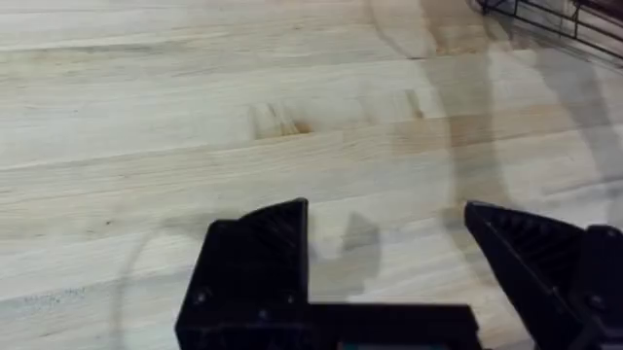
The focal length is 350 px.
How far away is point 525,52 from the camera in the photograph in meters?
0.56

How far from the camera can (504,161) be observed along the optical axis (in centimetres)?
51.9

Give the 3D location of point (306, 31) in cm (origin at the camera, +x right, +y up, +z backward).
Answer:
(-0.3, 20.2, -48.7)

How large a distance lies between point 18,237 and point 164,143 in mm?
181

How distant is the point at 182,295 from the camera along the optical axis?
1.332 ft

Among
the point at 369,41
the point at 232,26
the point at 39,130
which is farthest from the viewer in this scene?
the point at 369,41

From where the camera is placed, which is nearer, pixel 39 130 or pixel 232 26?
pixel 39 130

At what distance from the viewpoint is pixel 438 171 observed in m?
0.49

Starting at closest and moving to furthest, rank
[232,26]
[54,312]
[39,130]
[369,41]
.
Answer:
[54,312], [39,130], [232,26], [369,41]

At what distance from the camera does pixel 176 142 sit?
0.43 m

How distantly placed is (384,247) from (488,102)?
0.27 metres

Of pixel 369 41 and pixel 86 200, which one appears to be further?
pixel 369 41

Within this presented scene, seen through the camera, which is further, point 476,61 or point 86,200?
point 476,61

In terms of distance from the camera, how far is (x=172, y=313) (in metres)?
0.40

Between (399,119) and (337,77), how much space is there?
0.343ft

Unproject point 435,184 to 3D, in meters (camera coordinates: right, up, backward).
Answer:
(0.176, -0.008, -0.491)

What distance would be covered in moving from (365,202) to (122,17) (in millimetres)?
387

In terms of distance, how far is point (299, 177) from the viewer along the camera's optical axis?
0.45 metres

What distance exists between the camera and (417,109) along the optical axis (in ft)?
1.65

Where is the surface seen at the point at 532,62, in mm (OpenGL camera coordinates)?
(353, 182, -557)

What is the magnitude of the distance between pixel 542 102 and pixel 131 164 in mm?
594

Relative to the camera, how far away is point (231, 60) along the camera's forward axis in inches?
18.12

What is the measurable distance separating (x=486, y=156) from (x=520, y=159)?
0.186ft
